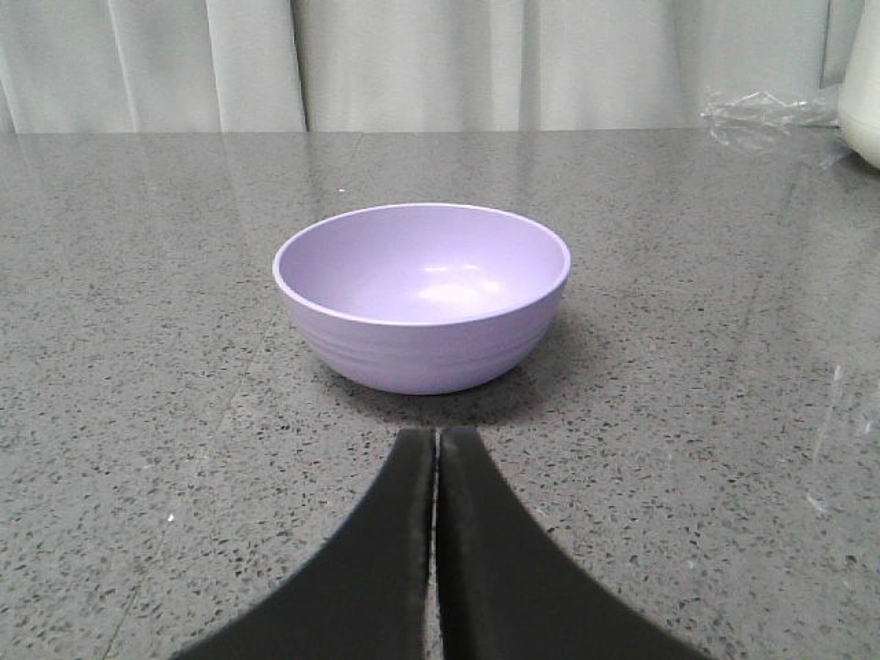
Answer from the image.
Along the gripper's pointing direction, would the bowl lie beyond a 4 inches advance? Reply YES or NO.
=> YES
is it lined up with the bowl within 0.92 inches or not
Reply YES or NO.
=> NO
